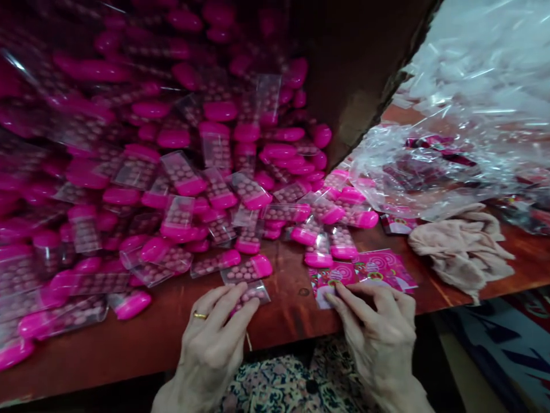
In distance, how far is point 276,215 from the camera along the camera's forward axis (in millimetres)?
267

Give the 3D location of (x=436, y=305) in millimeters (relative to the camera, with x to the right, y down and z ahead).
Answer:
(212, 175, 267)

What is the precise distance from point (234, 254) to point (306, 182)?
17.9cm

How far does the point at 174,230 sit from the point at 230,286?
0.12m

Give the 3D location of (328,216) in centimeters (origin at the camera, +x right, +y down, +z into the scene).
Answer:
(7.8, 2.0, 28.1)

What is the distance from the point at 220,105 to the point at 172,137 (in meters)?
0.08

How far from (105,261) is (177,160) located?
20.3 centimetres

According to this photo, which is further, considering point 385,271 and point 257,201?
point 385,271

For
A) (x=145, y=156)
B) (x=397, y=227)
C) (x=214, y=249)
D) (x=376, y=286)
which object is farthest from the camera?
(x=397, y=227)

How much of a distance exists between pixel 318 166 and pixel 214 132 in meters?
0.15

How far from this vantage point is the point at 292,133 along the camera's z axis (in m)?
0.21

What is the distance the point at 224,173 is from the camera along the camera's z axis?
9.38 inches

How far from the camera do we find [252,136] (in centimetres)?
21.6

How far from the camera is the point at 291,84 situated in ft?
0.77

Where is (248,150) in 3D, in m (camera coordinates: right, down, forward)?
(-0.037, -0.099, 0.238)

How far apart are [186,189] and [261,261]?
166 mm

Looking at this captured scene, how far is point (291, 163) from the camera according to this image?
0.829 feet

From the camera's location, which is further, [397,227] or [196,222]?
[397,227]

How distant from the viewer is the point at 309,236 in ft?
0.93

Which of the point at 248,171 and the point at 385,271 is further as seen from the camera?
the point at 385,271

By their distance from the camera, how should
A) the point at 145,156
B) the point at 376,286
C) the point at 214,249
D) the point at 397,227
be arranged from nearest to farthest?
the point at 145,156
the point at 376,286
the point at 214,249
the point at 397,227

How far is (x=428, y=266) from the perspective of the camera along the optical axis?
11.76 inches

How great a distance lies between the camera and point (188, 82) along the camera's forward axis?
0.661 ft
